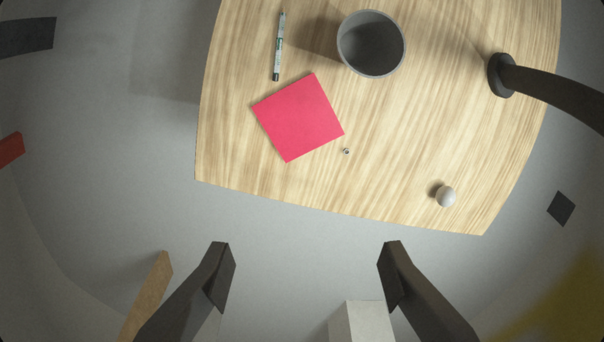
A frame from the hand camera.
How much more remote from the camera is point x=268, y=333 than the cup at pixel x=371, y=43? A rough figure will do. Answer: about 1841 mm
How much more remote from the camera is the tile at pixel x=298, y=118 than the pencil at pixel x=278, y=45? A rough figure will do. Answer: about 47 mm
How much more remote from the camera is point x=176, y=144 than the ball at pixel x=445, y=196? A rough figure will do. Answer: about 664 mm
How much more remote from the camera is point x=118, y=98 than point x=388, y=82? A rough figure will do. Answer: about 574 mm
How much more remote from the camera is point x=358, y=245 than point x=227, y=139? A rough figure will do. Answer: about 1009 mm
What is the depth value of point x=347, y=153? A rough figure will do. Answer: about 331 mm
